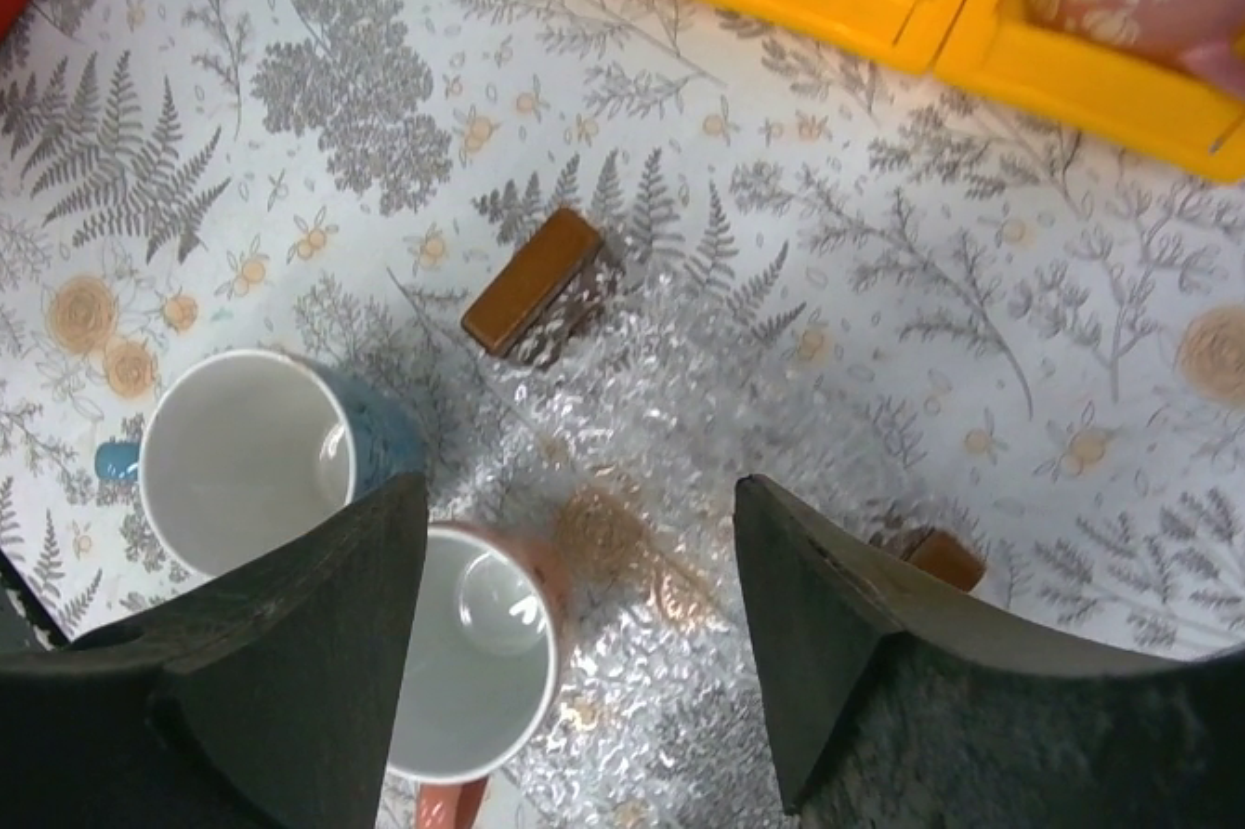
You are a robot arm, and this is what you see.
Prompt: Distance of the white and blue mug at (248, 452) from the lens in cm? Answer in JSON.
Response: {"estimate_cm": 31.6}

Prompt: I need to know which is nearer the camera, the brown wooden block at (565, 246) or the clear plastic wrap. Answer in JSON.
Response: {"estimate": "brown wooden block"}

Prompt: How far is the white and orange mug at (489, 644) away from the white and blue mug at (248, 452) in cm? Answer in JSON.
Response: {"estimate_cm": 13.2}

